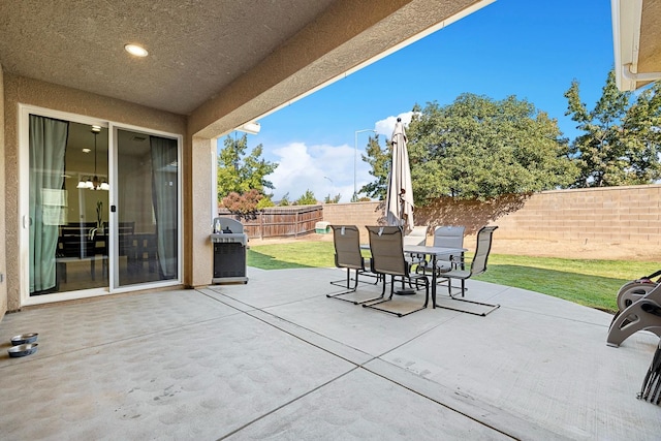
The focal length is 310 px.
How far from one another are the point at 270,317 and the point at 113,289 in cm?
270

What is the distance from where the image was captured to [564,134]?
14188 millimetres

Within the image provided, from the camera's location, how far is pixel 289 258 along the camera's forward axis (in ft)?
30.9

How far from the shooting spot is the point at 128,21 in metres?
2.69

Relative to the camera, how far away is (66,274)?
4.25 metres

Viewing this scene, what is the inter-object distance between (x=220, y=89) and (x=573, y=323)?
16.7ft

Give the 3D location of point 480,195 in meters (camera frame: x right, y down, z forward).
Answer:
(5.53, -0.91, 11.23)

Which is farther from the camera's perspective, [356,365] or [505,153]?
[505,153]

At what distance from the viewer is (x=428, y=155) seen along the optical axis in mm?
13141

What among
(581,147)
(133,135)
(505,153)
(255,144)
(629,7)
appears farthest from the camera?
(255,144)

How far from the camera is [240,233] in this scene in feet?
17.7

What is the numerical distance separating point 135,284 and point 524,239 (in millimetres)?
10916

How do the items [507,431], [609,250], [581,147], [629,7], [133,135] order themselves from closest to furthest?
1. [507,431]
2. [629,7]
3. [133,135]
4. [609,250]
5. [581,147]

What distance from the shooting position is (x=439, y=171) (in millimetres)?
12039

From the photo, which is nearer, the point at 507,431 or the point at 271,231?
the point at 507,431

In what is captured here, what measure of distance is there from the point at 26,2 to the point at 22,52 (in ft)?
3.55

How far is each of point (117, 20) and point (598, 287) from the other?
752cm

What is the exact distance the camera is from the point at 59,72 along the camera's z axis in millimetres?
3633

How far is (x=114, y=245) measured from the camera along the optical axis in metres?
4.48

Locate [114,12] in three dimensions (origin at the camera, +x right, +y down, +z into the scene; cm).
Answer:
(-182, -175, 257)

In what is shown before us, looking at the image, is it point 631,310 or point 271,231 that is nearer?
point 631,310

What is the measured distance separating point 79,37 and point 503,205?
11.7m

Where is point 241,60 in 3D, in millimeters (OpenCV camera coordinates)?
(-992, -1778, 3393)
